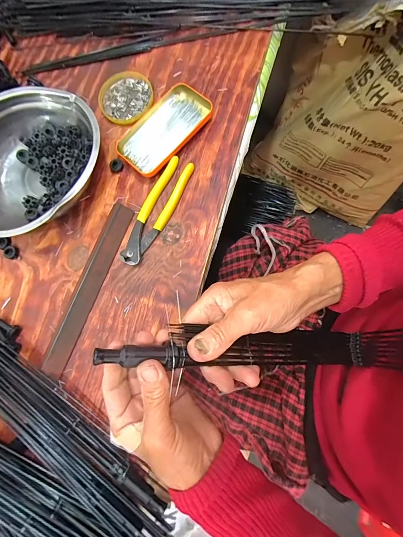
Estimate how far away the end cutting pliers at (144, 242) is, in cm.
41.0
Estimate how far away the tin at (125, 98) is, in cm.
45.9
